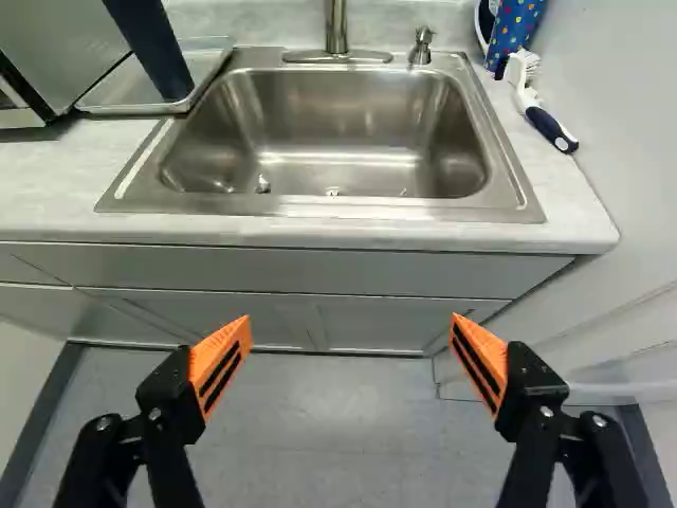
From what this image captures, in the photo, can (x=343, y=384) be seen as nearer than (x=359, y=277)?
No

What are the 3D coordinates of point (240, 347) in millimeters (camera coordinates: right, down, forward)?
(-71, 55, 168)

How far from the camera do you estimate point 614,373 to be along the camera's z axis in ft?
1.17

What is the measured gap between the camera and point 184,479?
3.24 inches

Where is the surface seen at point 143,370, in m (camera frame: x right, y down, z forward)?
(-0.848, 0.442, 1.037)

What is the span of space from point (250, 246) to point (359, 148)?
49.2 centimetres

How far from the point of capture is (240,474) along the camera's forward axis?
877 mm

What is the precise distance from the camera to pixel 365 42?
631 mm

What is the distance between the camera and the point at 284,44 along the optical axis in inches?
25.17

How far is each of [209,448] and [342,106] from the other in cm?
120.9

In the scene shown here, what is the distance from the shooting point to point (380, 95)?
24.30 inches

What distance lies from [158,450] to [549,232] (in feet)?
1.41

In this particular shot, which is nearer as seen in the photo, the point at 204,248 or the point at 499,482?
the point at 204,248

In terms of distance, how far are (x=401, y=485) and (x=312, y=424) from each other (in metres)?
0.37

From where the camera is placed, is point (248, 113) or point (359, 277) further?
point (248, 113)

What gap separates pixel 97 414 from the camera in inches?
37.47

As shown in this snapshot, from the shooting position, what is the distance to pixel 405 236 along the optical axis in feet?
1.12

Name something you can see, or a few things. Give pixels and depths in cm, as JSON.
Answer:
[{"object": "tray", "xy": [136, 108], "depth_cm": 46.0}, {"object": "sink", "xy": [317, 206], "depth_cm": 35.6}]
